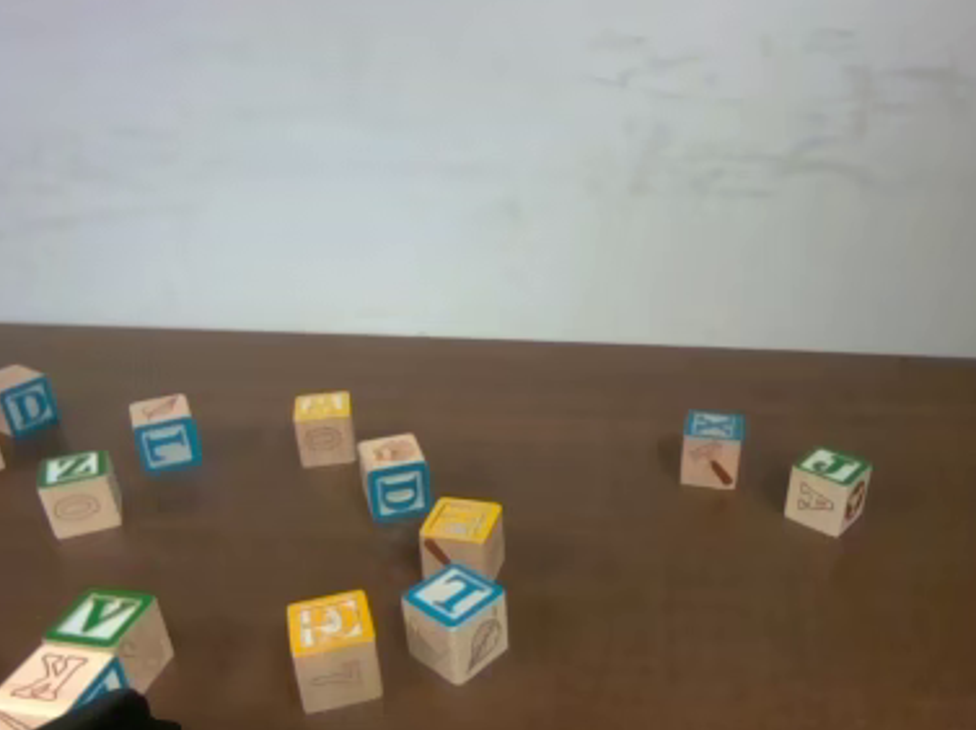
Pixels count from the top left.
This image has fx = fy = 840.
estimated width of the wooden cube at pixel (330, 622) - 0.030 m
